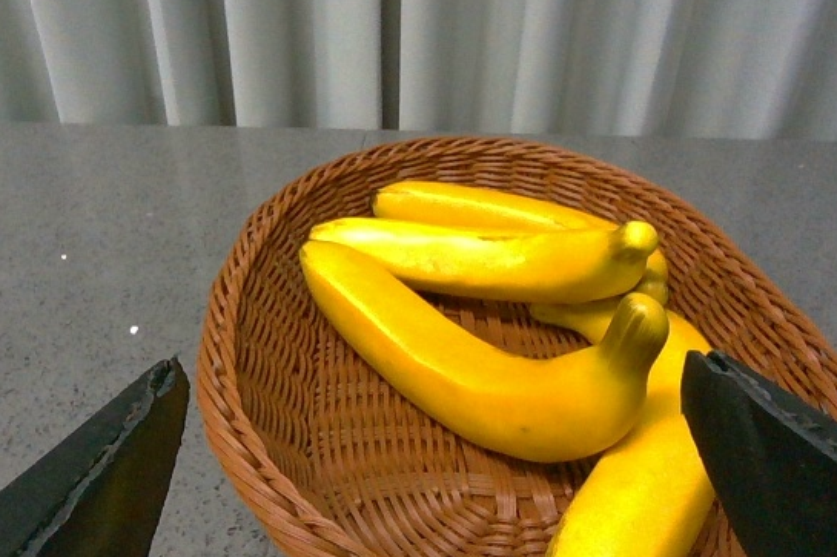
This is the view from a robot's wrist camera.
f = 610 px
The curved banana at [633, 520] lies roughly 15 cm from the fingertips.
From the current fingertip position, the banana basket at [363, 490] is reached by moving 1 cm left, 15 cm down and 9 cm forward.
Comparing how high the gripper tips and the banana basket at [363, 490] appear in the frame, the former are higher.
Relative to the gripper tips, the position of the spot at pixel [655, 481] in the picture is lower.
